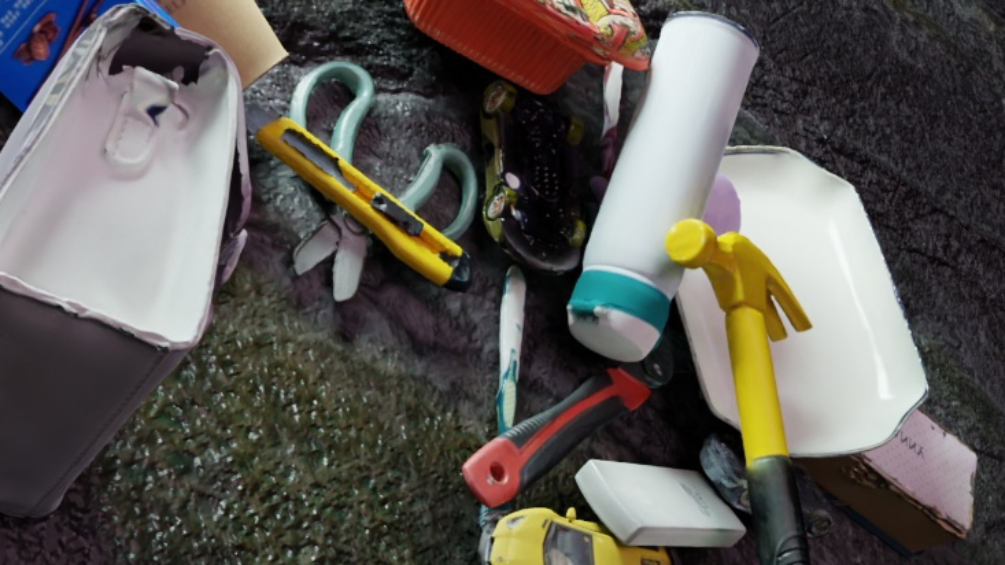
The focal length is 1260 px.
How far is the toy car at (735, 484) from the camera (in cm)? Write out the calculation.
Edge pixels: (699, 462), (831, 517)
Physical span across the line of sight ≈ 9.7 cm
Span in the image = √((831 - 699)² + (517 - 462)²) = 143 px
Depth = focal length × physical span / span in the image = 1260 × 9.7 / 143 = 85.5 cm
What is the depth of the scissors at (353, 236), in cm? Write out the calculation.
Edge pixels: (343, 60), (343, 301)
Physical span across the line of sight ≈ 14.6 cm
Span in the image = 301 - 60 = 241 px
Depth = focal length × physical span / span in the image = 1260 × 14.6 / 241 = 76.3 cm
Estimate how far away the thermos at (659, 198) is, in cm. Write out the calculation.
Edge pixels: (718, 17), (601, 357)
Physical span across the line of sight ≈ 23.3 cm
Span in the image = √((718 - 601)² + (357 - 17)²) = 360 px
Depth = focal length × physical span / span in the image = 1260 × 23.3 / 360 = 81.5 cm
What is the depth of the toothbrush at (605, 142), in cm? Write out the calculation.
Edge pixels: (617, 62), (598, 202)
Physical span across the line of sight ≈ 10.3 cm
Span in the image = √((617 - 598)² + (202 - 62)²) = 141 px
Depth = focal length × physical span / span in the image = 1260 × 10.3 / 141 = 92.0 cm
